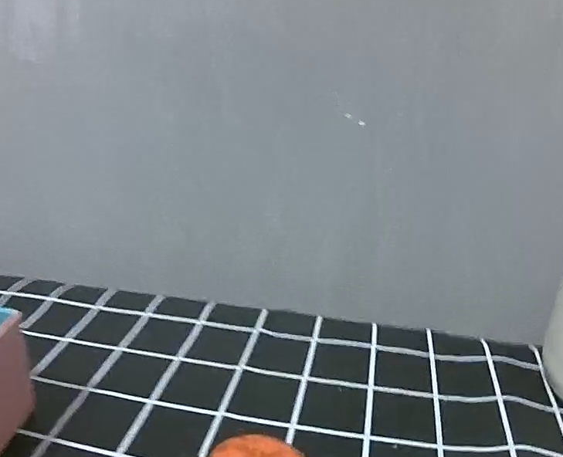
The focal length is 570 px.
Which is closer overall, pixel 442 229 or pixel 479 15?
pixel 479 15

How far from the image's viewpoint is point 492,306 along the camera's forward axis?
1.325ft

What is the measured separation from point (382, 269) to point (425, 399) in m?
0.124

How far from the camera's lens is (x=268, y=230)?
1.403 feet

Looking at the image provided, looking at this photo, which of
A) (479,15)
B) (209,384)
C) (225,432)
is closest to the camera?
(225,432)

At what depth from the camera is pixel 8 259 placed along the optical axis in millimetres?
487

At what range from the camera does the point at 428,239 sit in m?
0.404

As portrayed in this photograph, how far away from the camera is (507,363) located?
0.352 metres

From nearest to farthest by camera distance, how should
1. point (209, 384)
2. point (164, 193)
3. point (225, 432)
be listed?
point (225, 432) < point (209, 384) < point (164, 193)

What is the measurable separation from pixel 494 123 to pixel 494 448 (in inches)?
8.54

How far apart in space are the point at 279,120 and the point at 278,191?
0.172 ft

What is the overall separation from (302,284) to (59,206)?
21.4cm

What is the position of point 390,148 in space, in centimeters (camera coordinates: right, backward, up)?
(7.5, -39.5, 5.7)

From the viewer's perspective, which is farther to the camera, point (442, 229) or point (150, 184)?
point (150, 184)

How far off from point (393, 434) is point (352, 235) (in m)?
0.168

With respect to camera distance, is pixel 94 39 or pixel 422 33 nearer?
pixel 422 33

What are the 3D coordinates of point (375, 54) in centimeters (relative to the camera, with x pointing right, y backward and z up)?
(6.4, -38.0, 12.1)

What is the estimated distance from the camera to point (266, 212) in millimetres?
424

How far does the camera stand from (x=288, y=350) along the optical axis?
0.358 metres

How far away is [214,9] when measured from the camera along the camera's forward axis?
1.290 feet

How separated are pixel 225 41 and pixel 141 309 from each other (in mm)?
202

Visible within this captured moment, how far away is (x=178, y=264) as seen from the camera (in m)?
0.449

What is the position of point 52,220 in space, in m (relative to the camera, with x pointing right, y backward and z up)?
(-0.194, -0.464, 0.012)
